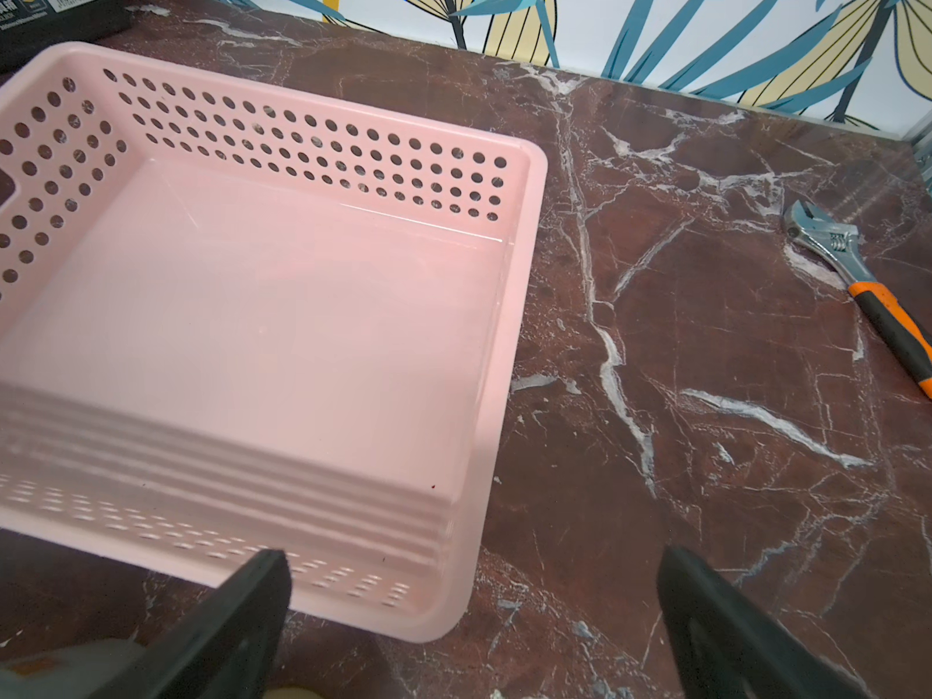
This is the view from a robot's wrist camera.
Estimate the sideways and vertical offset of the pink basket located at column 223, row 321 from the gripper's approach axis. 17.7 cm left, then 2.2 cm down
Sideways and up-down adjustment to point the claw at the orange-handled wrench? 28.9 cm right, then 1.9 cm up
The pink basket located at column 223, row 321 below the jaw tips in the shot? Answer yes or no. No
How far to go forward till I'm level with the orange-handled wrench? Around 27.9 cm
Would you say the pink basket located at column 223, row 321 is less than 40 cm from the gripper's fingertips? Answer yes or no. Yes
